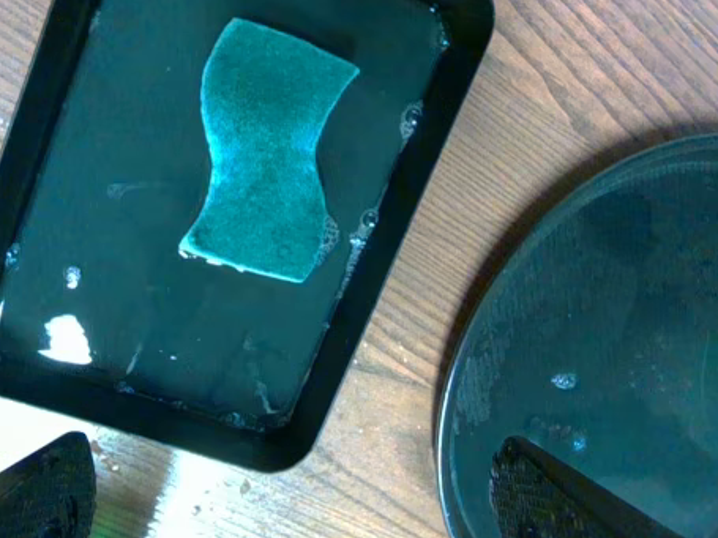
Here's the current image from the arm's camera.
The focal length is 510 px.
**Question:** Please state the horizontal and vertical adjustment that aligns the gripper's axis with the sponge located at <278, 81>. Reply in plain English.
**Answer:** The alignment correction needed for the sponge located at <278, 81> in the gripper's own frame is 7mm to the left and 51mm up.

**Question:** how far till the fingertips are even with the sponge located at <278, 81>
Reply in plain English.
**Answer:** Counting only the direction the gripper points, the sponge located at <278, 81> is ahead of the jaw tips by 191mm.

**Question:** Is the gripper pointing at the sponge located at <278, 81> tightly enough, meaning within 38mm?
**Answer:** no

